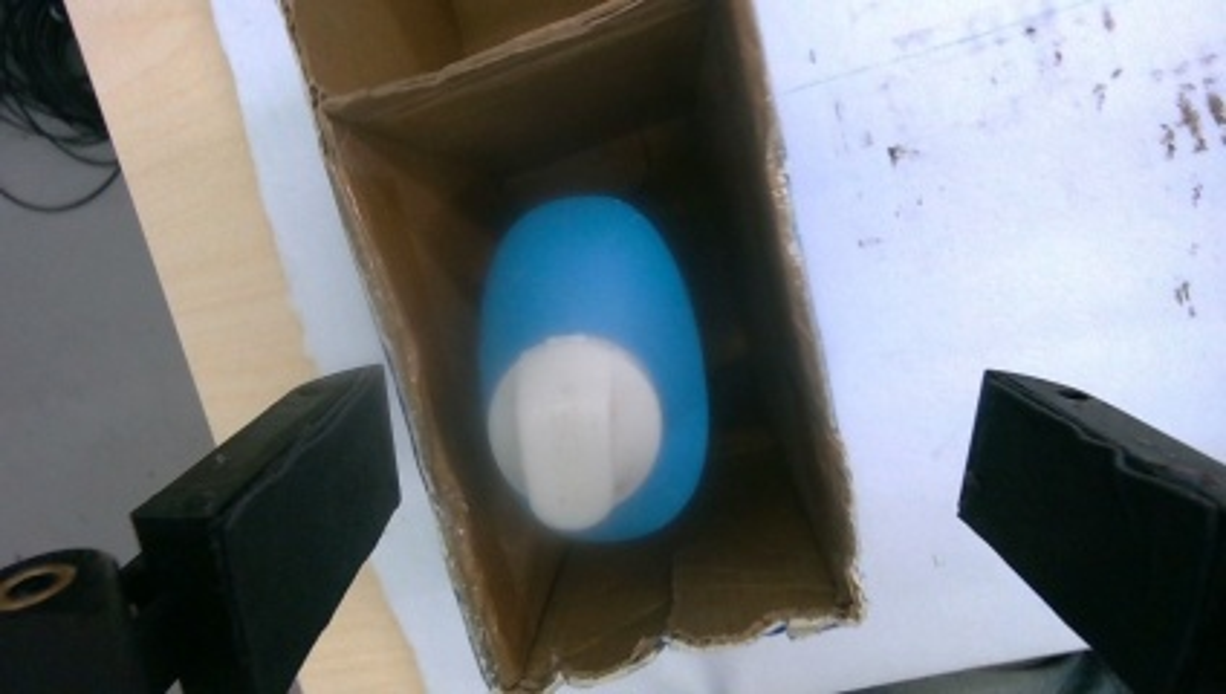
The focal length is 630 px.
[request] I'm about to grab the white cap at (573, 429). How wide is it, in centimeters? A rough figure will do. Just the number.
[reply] 3
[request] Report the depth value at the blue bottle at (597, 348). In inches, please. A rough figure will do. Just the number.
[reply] 5
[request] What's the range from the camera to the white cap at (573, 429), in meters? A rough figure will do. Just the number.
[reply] 0.11
